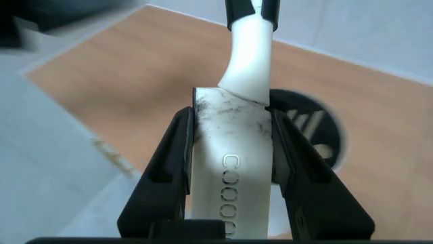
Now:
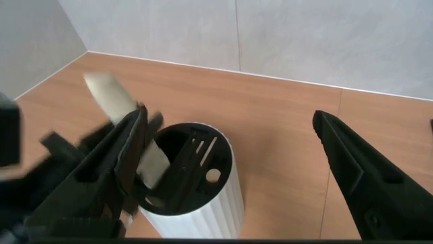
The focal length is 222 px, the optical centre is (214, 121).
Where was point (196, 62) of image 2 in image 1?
hidden
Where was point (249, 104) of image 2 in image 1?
[315, 85]
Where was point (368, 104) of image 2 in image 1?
out of view
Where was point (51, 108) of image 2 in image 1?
[108, 56]
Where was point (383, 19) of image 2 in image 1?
out of view
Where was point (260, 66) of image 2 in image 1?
[335, 46]
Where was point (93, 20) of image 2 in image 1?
out of view
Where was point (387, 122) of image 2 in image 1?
out of view
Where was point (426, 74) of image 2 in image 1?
out of view
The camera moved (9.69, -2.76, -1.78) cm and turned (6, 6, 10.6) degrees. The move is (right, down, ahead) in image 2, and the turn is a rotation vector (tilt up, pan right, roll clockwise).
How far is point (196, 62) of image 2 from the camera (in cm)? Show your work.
In image 1: hidden, so can't triangulate
Depth ≈ 81.3 cm
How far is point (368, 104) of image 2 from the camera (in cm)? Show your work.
In image 1: out of view, so can't triangulate
Depth ≈ 59.2 cm
